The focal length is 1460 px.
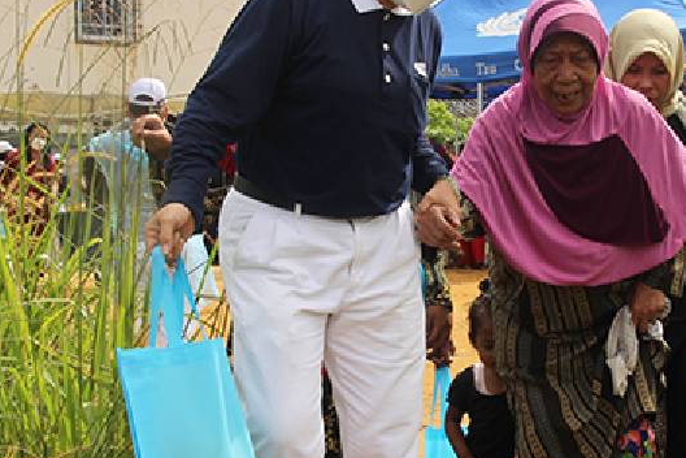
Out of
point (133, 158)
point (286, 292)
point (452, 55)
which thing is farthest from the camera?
point (452, 55)

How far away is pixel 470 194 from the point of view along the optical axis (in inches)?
164

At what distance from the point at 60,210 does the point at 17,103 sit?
31 centimetres

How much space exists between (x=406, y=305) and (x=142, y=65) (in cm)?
106

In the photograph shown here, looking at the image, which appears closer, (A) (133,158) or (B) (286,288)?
(B) (286,288)

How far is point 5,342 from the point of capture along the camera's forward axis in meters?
3.45

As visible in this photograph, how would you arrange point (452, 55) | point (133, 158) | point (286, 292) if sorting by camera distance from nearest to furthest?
1. point (286, 292)
2. point (133, 158)
3. point (452, 55)

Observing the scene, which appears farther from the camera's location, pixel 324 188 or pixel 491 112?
pixel 491 112

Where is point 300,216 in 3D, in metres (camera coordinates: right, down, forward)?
(-0.10, -0.03, 3.41)

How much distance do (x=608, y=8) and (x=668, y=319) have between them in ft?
47.1

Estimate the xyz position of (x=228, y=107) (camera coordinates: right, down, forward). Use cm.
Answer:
(-26, -28, 338)

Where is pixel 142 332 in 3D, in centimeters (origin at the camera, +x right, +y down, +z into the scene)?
(-50, 26, 373)

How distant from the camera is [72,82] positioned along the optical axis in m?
3.85

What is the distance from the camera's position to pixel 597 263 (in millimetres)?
4050

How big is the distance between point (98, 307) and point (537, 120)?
1.37 m

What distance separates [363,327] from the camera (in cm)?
353

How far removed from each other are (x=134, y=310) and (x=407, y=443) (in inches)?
30.1

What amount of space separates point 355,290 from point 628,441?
1.09m

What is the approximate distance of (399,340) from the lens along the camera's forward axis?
11.7ft

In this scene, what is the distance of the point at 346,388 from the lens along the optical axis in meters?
3.55

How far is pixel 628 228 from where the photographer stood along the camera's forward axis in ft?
13.3

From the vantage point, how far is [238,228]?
3.48 metres
